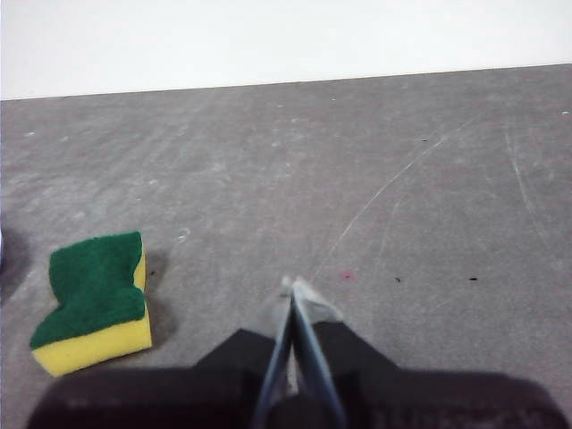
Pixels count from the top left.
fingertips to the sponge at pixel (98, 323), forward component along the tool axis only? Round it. 9cm
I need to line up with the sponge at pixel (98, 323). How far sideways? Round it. left 12cm
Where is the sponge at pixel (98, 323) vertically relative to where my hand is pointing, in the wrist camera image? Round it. down 8cm
